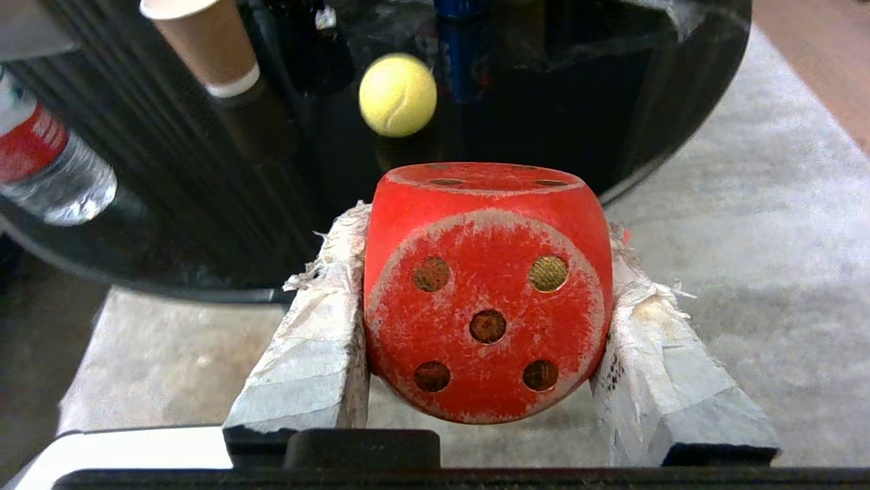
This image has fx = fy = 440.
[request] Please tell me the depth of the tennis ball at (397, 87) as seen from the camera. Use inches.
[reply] About 13.6 in.
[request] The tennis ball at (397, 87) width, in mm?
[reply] I'd say 64 mm.
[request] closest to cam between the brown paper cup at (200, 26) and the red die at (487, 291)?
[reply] It's the red die.
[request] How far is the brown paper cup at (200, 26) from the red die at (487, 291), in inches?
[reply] Roughly 16.8 in.
